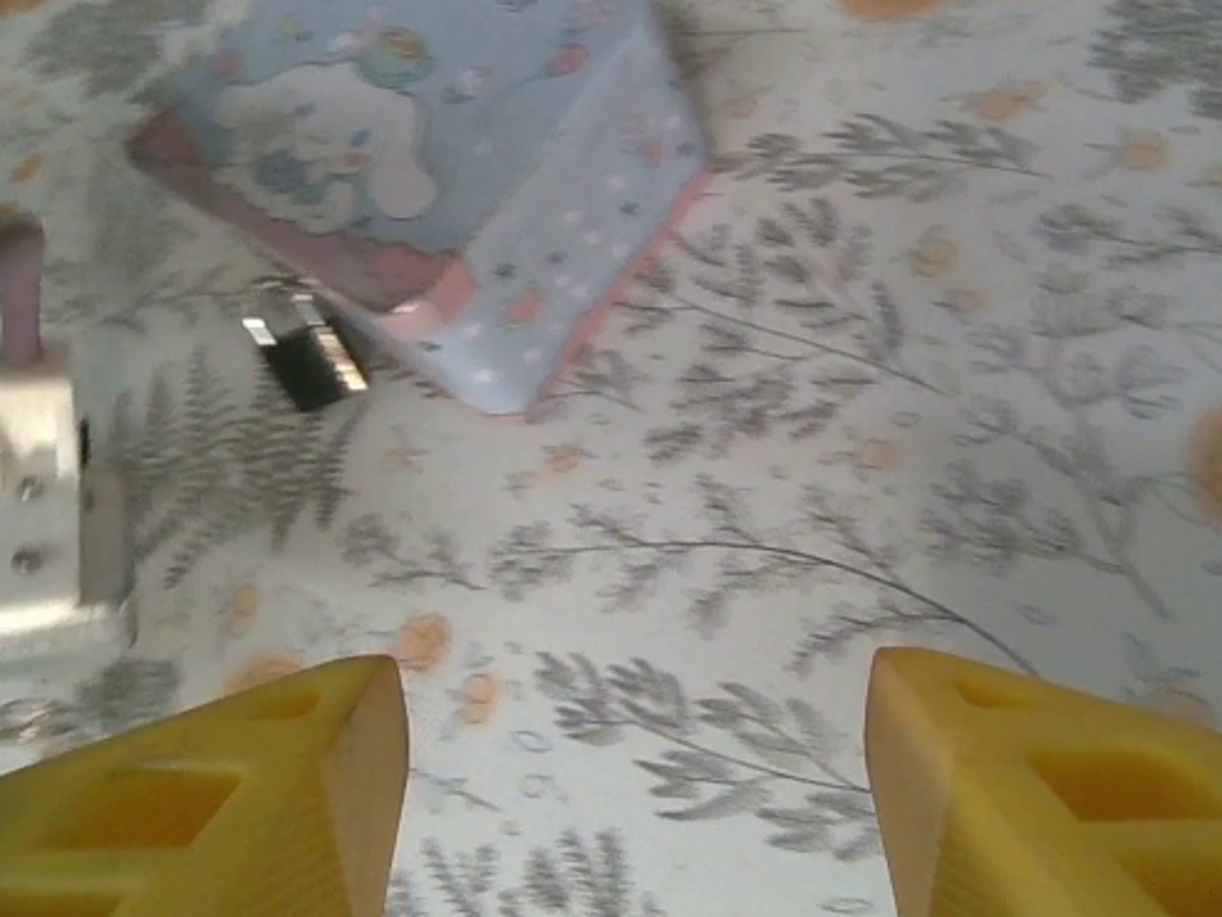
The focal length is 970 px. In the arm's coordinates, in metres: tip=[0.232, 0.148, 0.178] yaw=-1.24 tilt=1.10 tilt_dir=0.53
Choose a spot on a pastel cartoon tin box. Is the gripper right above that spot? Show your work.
Pastel cartoon tin box: at (444, 159)
Spot straight below the gripper: (895, 876)
Gap right in the picture ≈ -0.087 m
Gap up in the picture ≈ 0.183 m
Picture right, in the arm's axes = (cos(yaw), sin(yaw)) = (cos(-1.24), sin(-1.24)) = (0.325, -0.946)
Picture up, in the arm's axes = (-sin(yaw), cos(yaw)) = (0.946, 0.325)
Move = gap right · picture right + gap up · picture up = -0.087 · (0.325, -0.946) + 0.183 · (0.946, 0.325) = (0.145, 0.142) m
Target = tip + move = (0.232, 0.148) + (0.145, 0.142) = (0.377, 0.290) m
Length of the move = √(0.145² + 0.142²) = 0.203 m
Lined up (within 0.02 m)? 0.203 ≥ 0.02, so no
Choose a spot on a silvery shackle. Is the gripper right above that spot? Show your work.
Silvery shackle: at (266, 333)
Spot straight below the gripper: (895, 876)
Gap right in the picture ≈ -0.182 m
Gap up in the picture ≈ 0.174 m
Picture right, in the arm's axes = (cos(yaw), sin(yaw)) = (cos(-1.24), sin(-1.24)) = (0.325, -0.946)
Picture up, in the arm's axes = (-sin(yaw), cos(yaw)) = (0.946, 0.325)
Move = gap right · picture right + gap up · picture up = -0.182 · (0.325, -0.946) + 0.174 · (0.946, 0.325) = (0.105, 0.229) m
Target = tip + move = (0.232, 0.148) + (0.105, 0.229) = (0.337, 0.377) m
Length of the move = √(0.105² + 0.229²) = 0.252 m
Lined up (within 0.02 m)? 0.252 ≥ 0.02, so no
